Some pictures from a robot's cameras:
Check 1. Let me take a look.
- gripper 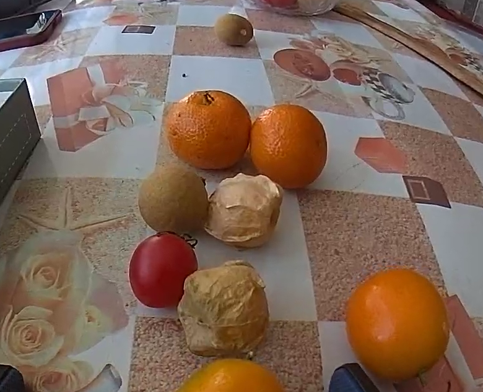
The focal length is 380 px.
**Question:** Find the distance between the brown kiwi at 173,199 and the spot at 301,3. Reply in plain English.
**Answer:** Around 0.292 m, point to point.

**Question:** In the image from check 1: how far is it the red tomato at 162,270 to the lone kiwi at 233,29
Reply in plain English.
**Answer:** Close to 0.210 m.

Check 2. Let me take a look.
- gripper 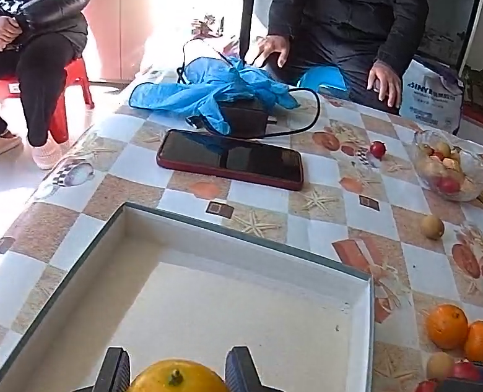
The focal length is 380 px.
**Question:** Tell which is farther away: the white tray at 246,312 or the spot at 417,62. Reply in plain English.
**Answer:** I think the spot at 417,62.

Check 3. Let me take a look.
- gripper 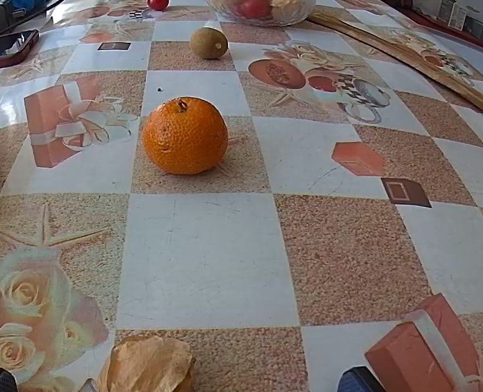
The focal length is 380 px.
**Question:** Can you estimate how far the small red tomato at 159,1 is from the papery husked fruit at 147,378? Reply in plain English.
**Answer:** 0.393 m or so.

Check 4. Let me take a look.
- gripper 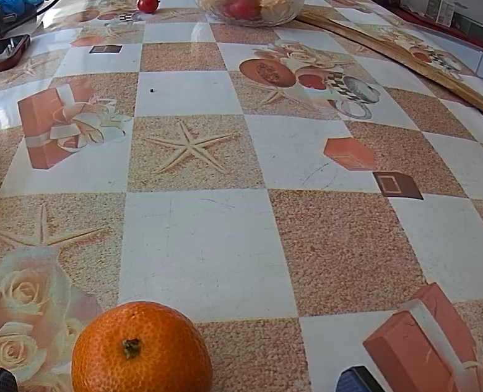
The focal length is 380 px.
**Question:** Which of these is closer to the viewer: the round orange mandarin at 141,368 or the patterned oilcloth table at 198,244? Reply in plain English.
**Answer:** The round orange mandarin.

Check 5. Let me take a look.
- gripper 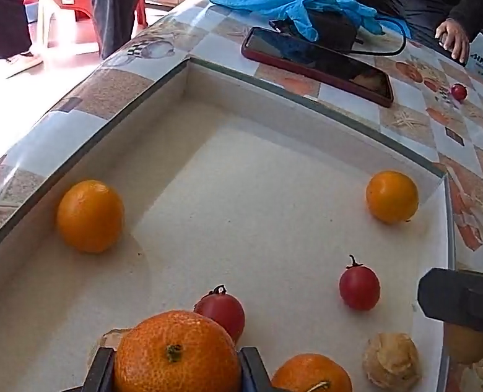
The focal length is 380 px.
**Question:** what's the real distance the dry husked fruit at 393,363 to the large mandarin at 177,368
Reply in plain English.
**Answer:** Straight line: 0.113 m.

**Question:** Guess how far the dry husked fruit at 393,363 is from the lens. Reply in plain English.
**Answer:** Estimated at 0.154 m.

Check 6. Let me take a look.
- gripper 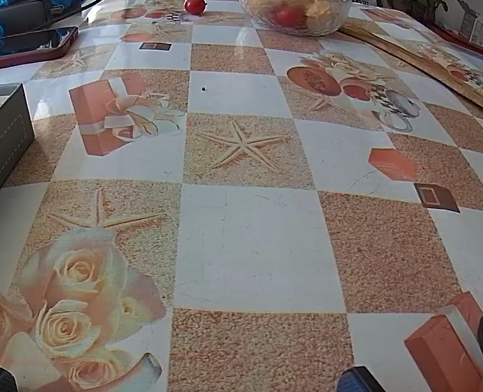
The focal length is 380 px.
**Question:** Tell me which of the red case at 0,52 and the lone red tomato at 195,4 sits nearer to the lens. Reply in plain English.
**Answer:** The red case is closest.

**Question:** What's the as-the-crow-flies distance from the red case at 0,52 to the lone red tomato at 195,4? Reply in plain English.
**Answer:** roughly 0.212 m

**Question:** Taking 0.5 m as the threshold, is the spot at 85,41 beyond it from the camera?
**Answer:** No.

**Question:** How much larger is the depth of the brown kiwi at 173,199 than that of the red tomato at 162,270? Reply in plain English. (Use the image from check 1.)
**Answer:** 0.021 m farther.

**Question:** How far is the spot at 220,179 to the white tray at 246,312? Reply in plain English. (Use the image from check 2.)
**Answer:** approx 0.173 m

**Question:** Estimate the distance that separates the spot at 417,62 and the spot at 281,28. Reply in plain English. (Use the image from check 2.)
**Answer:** ~0.803 m

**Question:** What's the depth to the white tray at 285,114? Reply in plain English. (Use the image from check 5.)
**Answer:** It's 0.273 m away.

